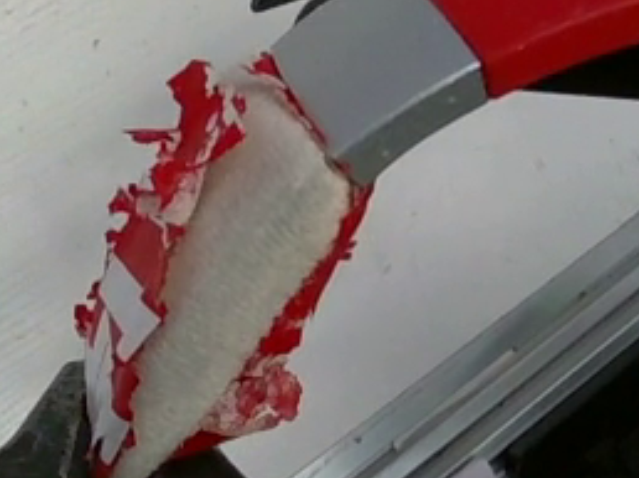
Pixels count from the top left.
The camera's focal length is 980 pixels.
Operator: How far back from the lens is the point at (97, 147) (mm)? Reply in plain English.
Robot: The point at (97, 147) appears at a camera distance of 371 millimetres.
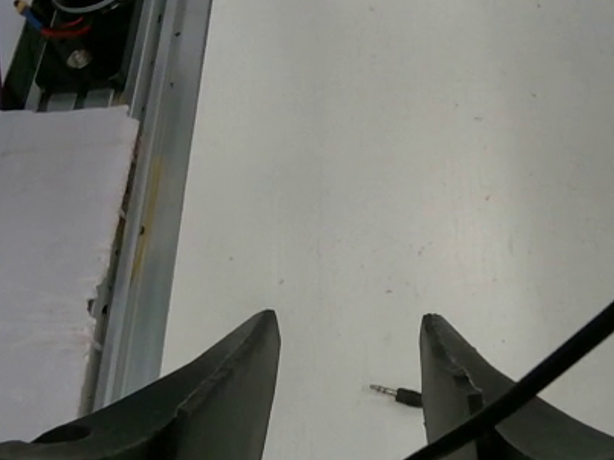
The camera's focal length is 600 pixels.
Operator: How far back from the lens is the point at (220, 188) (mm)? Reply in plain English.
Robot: The point at (220, 188) appears at a camera distance of 416 millimetres.
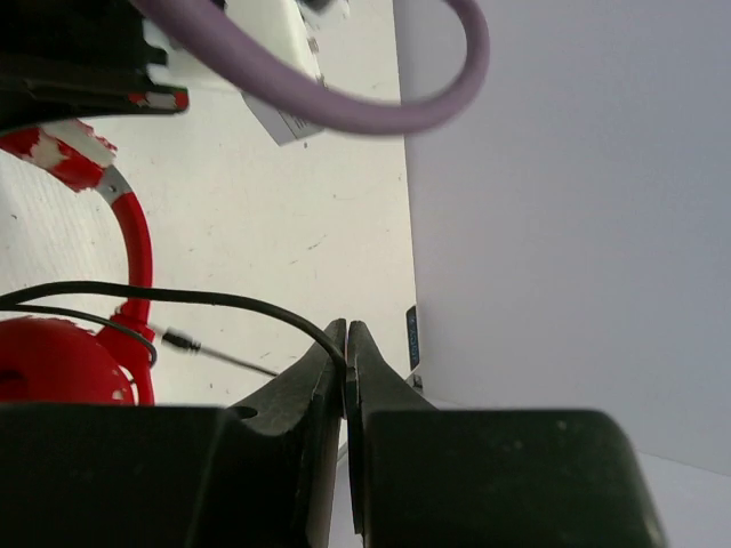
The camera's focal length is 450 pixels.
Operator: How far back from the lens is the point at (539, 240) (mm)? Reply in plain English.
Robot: The point at (539, 240) appears at a camera distance of 605 millimetres.
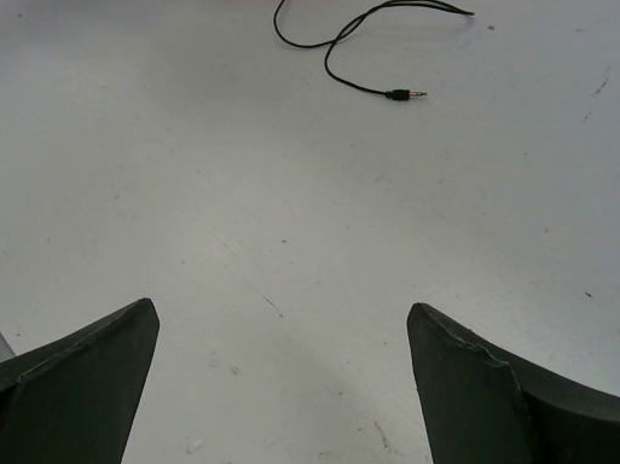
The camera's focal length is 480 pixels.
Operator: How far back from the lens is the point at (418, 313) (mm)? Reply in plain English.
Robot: The point at (418, 313) appears at a camera distance of 144 millimetres.
